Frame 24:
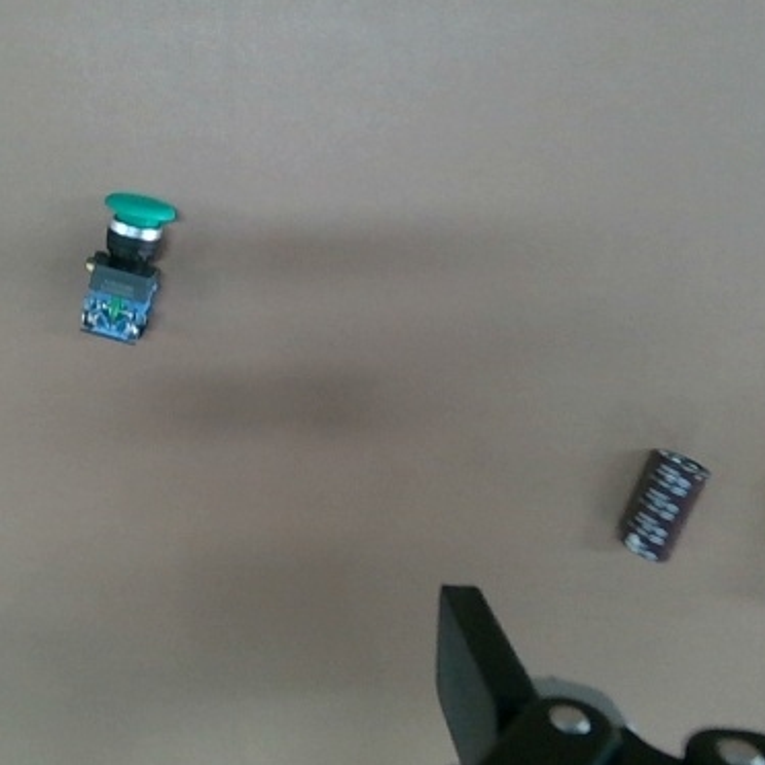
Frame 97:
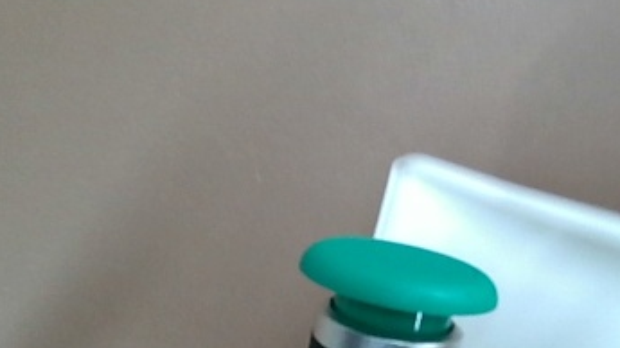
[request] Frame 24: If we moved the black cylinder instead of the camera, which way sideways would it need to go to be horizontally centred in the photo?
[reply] Left.
